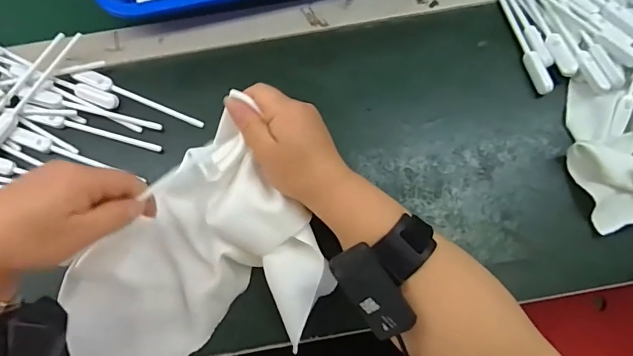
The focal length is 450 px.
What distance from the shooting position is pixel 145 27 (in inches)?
18.15

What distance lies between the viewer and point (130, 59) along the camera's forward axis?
0.448m

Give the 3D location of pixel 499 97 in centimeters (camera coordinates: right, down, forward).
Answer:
(17.7, -7.8, 45.7)

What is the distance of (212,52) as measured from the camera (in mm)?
458

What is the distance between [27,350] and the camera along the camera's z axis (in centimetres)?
28.0

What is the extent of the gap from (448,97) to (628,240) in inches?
8.07

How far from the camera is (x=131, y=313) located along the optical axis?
376 mm

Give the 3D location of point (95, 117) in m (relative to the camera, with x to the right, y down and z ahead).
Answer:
(-0.217, -0.059, 0.424)

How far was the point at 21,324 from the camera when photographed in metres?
0.273

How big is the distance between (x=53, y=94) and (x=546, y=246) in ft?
1.585

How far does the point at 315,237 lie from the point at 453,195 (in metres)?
0.142

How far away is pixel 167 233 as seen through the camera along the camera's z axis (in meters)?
0.381

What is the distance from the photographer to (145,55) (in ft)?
1.484

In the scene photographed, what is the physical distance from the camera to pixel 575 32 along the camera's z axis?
1.508ft

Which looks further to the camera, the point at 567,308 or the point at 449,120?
the point at 567,308

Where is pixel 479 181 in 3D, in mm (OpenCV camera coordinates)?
(150, 4, 430)

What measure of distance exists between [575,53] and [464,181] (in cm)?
16.4

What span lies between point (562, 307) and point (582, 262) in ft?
1.309

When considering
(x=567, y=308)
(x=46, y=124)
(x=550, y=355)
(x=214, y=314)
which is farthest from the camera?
(x=567, y=308)

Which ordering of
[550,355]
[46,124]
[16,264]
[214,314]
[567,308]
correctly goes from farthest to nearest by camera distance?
[567,308], [46,124], [214,314], [550,355], [16,264]

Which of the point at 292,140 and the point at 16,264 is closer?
the point at 16,264

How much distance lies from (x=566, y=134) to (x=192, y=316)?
1.261 feet

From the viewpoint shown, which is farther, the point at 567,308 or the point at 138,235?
the point at 567,308
